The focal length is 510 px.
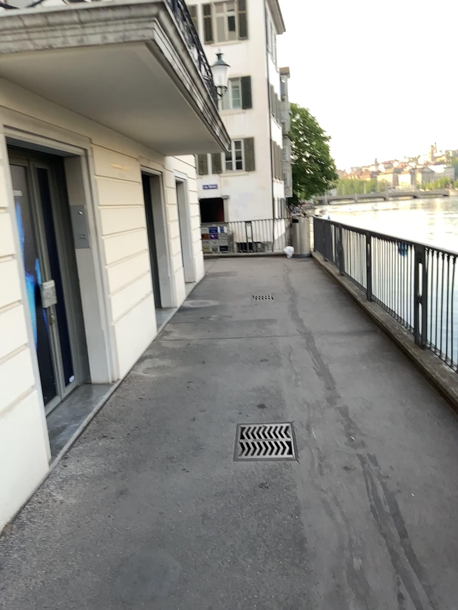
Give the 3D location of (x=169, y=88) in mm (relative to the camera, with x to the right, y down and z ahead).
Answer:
(-413, -1466, 3465)

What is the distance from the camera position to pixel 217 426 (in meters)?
3.80

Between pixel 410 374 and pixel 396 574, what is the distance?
2610mm

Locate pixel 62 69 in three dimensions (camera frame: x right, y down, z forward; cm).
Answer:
(-94, -131, 284)

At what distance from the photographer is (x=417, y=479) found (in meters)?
2.91

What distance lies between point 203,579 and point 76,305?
3.00m

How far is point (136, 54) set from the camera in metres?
2.74

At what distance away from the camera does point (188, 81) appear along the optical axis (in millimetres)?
3580

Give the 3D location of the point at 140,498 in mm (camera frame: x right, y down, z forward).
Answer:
(-508, 1110, 2896)

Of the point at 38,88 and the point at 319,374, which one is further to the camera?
the point at 319,374

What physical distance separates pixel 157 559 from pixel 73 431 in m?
1.64

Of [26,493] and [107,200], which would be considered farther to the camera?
[107,200]

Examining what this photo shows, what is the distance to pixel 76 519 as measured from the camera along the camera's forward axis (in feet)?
8.93

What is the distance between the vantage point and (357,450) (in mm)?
3291

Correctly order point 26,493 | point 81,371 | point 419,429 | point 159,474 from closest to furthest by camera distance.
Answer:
point 26,493
point 159,474
point 419,429
point 81,371

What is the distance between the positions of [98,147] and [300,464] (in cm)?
324

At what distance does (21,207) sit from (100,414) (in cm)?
177

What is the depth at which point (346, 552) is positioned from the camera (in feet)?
7.73

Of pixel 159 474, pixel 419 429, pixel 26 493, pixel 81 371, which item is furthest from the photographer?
pixel 81 371

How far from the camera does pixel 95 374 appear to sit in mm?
4770

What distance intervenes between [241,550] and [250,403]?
1.84 m

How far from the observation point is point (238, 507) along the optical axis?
2762 millimetres

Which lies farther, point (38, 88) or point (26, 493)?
point (38, 88)
